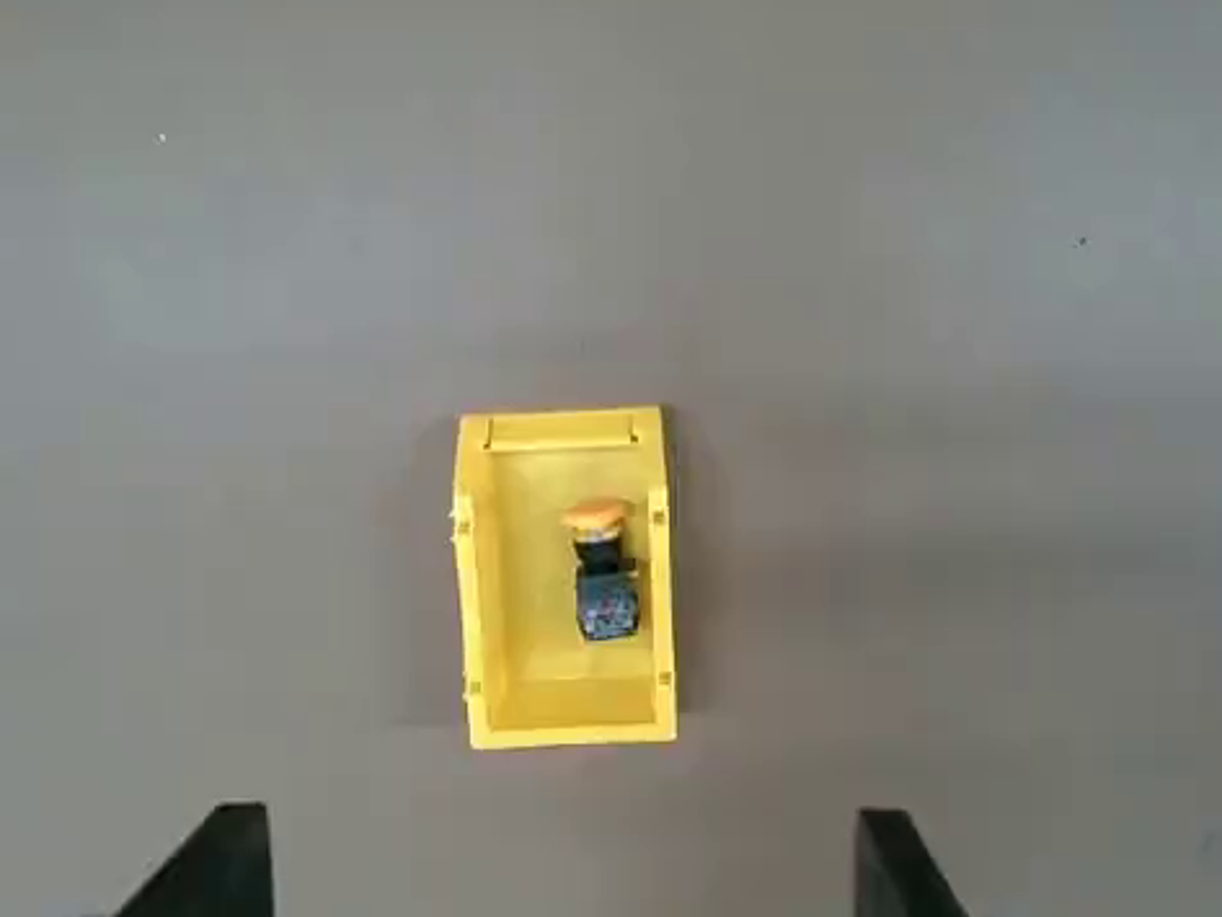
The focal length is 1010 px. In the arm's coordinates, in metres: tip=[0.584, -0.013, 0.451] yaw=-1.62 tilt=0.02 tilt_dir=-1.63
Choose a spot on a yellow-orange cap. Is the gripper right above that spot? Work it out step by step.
Yellow-orange cap: at (595, 515)
Where the gripper would land: (602, 489)
Offset right in the image ≈ -0.004 m
Offset up in the image ≈ -0.013 m
Image right, in the arm's axes = (cos(yaw), sin(yaw)) = (cos(-1.62), sin(-1.62)) = (-0.049, -0.999)
Image up, in the arm's axes = (-sin(yaw), cos(yaw)) = (0.999, -0.049)
Move = offset right × image right + offset up × image up = -0.004 × (-0.049, -0.999) + (-0.013) × (0.999, -0.049) = (-0.013, 0.005) m
Target = tip + move = (0.584, -0.013) + (-0.013, 0.005) = (0.571, -0.008) m
Distance to move = √((-0.013)² + 0.005²) = 0.014 m
Lined up (within 0.02 m)? 0.014 < 0.02, so yes
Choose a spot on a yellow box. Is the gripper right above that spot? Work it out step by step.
Yellow box: at (479, 603)
Where the gripper would land: (602, 489)
Offset right in the image ≈ -0.066 m
Offset up in the image ≈ -0.055 m
Image right, in the arm's axes = (cos(yaw), sin(yaw)) = (cos(-1.62), sin(-1.62)) = (-0.049, -0.999)
Image up, in the arm's axes = (-sin(yaw), cos(yaw)) = (0.999, -0.049)
Move = offset right × image right + offset up × image up = -0.066 × (-0.049, -0.999) + (-0.055) × (0.999, -0.049) = (-0.052, 0.069) m
Target = tip + move = (0.584, -0.013) + (-0.052, 0.069) = (0.532, 0.056) m
Distance to move = √((-0.052)² + 0.069²) = 0.086 m
Lined up (within 0.02 m)? 0.086 ≥ 0.02, so no
